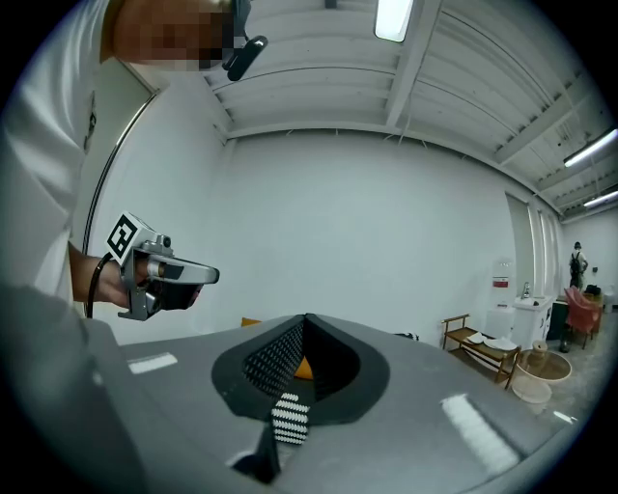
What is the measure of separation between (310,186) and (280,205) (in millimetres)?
351

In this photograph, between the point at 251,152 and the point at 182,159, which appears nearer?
the point at 182,159

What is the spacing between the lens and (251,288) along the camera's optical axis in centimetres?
131.0

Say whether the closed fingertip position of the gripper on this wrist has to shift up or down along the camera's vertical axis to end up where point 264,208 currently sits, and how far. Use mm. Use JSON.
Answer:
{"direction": "up", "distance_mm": 429}

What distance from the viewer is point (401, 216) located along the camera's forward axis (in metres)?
1.231

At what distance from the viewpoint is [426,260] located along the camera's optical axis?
1.134 metres

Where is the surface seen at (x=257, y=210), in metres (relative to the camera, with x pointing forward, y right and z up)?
(1.422, -0.513, 0.360)

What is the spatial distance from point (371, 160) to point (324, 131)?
67.3 cm

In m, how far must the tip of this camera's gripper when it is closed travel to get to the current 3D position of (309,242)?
1.204

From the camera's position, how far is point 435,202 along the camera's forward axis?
3.921ft

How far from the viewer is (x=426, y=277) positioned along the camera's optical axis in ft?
3.651

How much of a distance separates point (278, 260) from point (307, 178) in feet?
2.832

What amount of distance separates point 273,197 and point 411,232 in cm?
139.5

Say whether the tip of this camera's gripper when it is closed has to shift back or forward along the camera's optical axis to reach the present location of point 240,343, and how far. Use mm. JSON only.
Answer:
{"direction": "back", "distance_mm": 43}

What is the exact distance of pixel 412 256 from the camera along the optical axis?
3.812ft

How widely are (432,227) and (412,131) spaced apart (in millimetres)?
1059

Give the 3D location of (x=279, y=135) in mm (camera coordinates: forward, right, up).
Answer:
(1551, -350, 1387)

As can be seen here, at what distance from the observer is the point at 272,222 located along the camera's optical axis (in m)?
1.381

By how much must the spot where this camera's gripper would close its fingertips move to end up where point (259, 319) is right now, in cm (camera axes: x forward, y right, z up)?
(115.1, -45.0, -65.1)

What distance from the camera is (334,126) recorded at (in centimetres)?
131.0

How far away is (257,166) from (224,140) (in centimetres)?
68.3

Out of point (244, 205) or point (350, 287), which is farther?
point (244, 205)

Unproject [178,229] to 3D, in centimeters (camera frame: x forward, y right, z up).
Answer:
(110.2, -122.0, 15.9)

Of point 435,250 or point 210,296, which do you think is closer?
point 435,250

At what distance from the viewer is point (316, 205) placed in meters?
1.353
